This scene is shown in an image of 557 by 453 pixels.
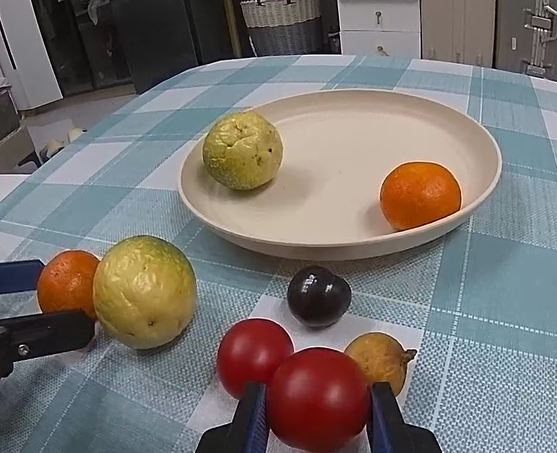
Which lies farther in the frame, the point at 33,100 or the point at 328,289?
the point at 33,100

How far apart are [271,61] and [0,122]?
142.0cm

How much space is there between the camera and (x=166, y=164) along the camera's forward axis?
0.324m

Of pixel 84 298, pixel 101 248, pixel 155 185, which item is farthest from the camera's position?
pixel 155 185

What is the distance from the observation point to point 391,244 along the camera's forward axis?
0.167 metres

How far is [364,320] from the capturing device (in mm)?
166

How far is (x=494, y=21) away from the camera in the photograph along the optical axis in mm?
1255

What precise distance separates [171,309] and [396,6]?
1.628 metres

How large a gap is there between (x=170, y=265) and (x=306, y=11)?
1736 millimetres

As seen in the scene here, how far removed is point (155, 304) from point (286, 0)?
1.702 meters

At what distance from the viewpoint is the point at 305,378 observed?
0.103 m

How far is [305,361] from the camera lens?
0.108 meters

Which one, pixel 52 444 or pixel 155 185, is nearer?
pixel 52 444

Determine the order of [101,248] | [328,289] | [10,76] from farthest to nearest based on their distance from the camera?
[10,76], [101,248], [328,289]

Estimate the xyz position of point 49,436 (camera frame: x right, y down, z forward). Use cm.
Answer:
(-10.8, 8.8, 14.4)

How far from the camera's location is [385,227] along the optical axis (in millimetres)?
207

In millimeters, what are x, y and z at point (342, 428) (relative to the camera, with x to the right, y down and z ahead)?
(17, 54, 98)

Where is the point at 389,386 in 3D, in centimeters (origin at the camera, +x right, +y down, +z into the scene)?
(3.1, 4.5, 10.5)

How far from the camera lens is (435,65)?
0.443 metres

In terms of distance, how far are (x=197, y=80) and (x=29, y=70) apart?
2850mm

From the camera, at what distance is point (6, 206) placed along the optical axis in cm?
35.0

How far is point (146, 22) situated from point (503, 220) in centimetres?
213.8

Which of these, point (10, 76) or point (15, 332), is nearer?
point (15, 332)
